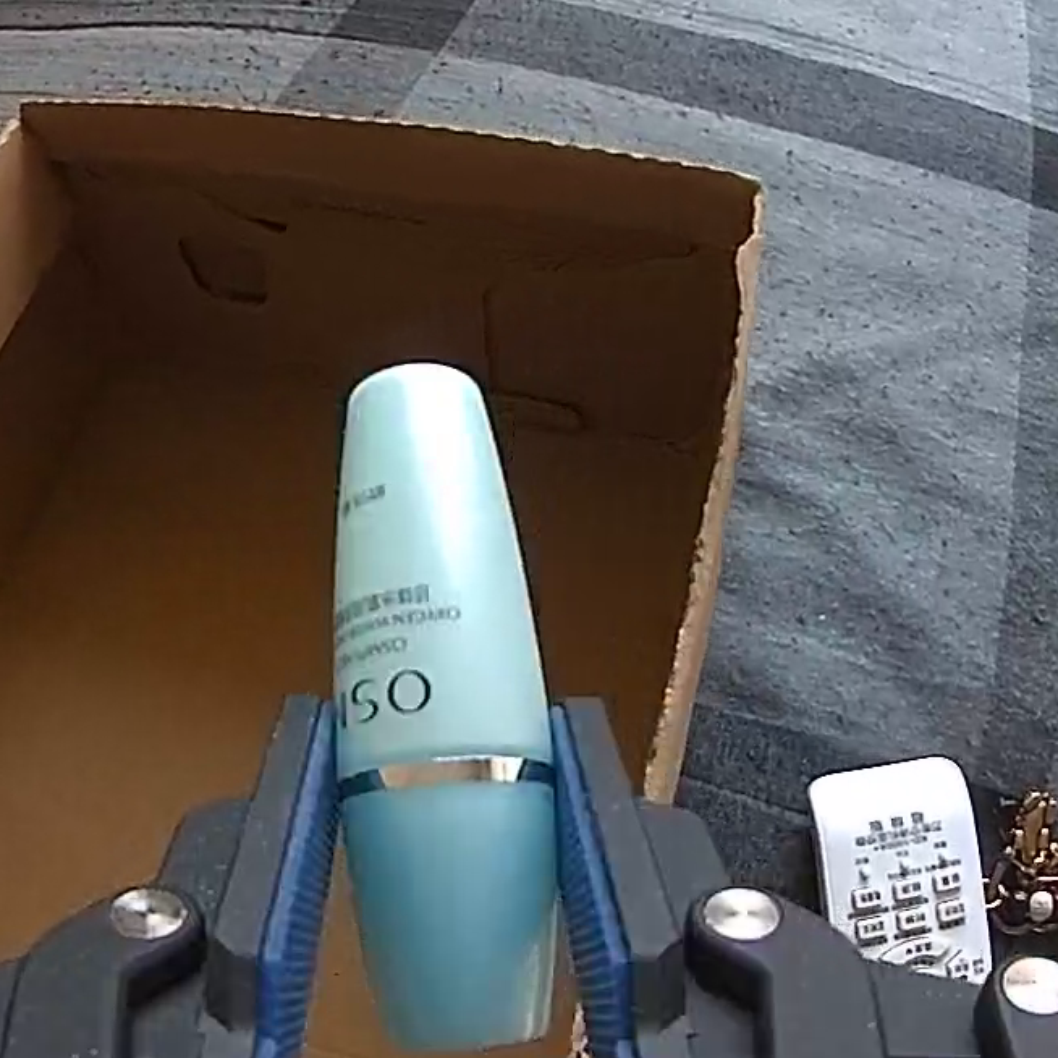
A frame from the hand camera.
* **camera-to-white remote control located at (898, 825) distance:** 0.24 meters
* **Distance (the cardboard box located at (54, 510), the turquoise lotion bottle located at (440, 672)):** 0.25 meters
